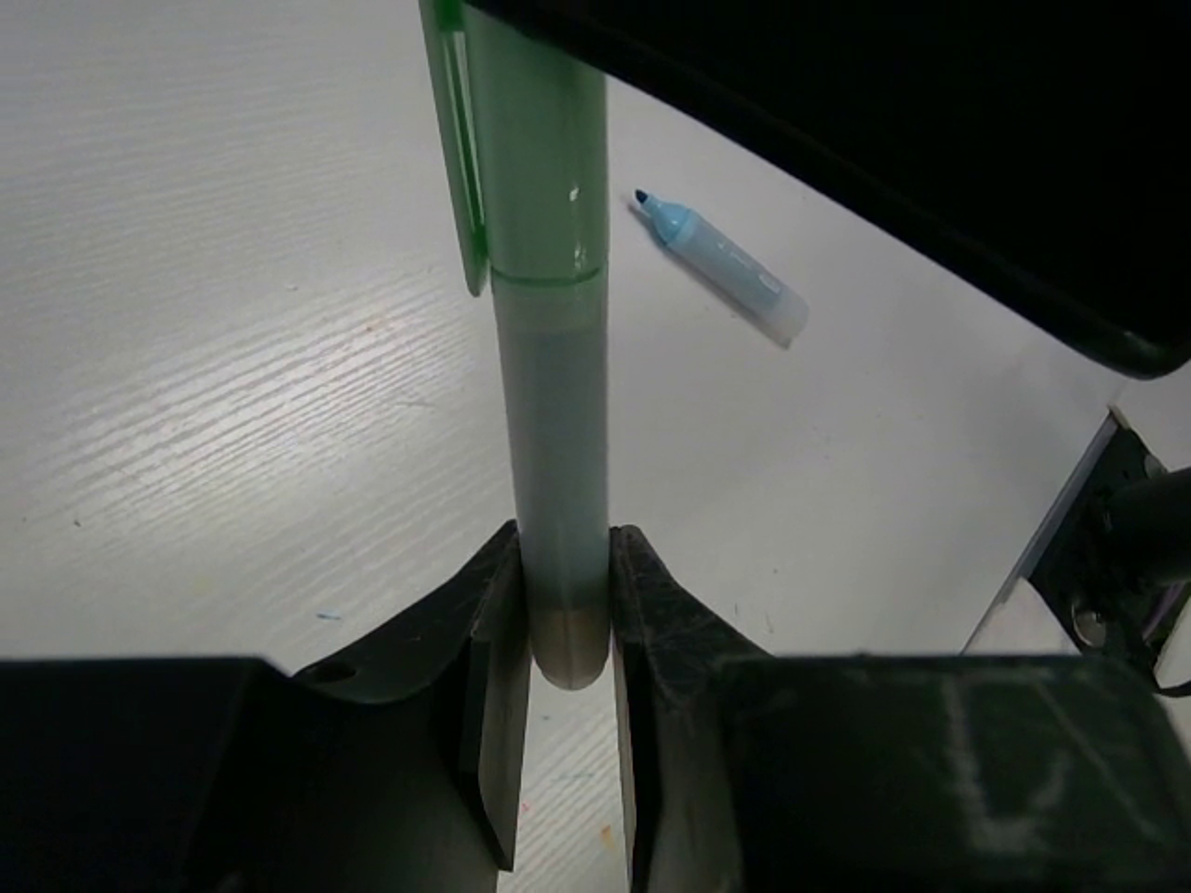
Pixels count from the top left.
[request] How long would a straight line from the blue marker seen at column 704, row 250 to the green marker seen at column 523, row 119 be (millimetres)?
[reply] 274 millimeters
[request] checking depth order, the green marker seen at column 523, row 119 or the blue marker seen at column 704, row 250 nearer the camera?
[reply] the green marker
